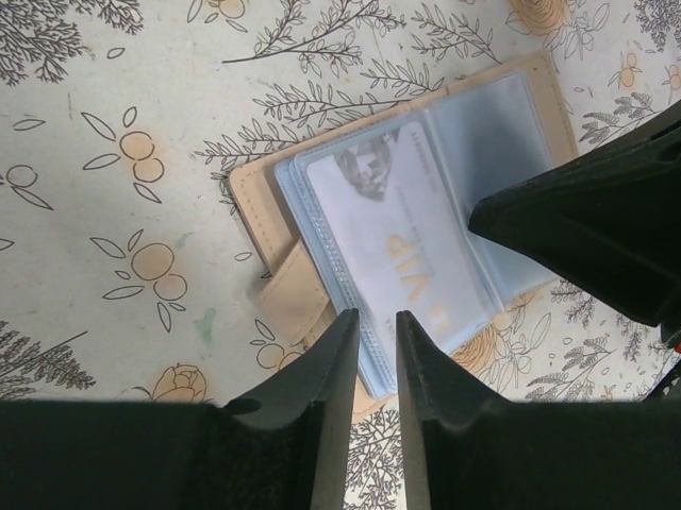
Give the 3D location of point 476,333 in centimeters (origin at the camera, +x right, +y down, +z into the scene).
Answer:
(5.9, 3.4, 19.2)

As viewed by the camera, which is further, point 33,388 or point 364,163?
point 364,163

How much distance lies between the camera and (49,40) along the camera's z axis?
0.465 feet

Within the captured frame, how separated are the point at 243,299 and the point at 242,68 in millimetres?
80

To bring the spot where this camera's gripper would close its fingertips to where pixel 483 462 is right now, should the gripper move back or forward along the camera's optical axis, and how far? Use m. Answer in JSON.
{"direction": "back", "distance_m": 0.112}

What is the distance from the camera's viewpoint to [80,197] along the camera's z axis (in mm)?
145

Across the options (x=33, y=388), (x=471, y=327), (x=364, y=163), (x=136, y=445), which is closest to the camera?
(x=136, y=445)

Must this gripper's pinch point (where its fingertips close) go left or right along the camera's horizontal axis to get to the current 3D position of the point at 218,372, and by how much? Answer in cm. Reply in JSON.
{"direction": "left", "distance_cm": 5.4}

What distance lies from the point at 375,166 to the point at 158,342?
96 mm

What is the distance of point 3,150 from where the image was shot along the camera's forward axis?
13.8cm

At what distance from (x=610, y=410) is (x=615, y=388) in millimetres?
261

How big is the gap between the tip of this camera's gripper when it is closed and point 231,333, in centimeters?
5.2

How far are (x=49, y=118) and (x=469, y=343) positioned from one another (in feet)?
0.577

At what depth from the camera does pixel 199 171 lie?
15.8 cm

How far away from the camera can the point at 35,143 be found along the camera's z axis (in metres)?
0.141

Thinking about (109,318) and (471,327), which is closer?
(109,318)

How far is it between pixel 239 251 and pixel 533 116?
0.502 feet

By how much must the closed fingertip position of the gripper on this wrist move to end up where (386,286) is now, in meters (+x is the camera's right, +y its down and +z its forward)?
(0.005, -0.008, 0.024)

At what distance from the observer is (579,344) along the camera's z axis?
231 mm

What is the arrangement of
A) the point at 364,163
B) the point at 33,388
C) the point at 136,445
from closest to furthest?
the point at 136,445
the point at 33,388
the point at 364,163

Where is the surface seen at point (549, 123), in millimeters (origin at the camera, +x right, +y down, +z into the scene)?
(105, -66, 220)

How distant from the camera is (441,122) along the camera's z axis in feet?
0.617

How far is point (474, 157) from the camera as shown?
195 mm

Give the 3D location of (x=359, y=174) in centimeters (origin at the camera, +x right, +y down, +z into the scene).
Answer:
(0.7, -2.9, 16.7)

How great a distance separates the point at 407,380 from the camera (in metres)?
0.090

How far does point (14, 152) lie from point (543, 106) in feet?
0.700

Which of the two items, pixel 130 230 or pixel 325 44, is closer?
pixel 130 230
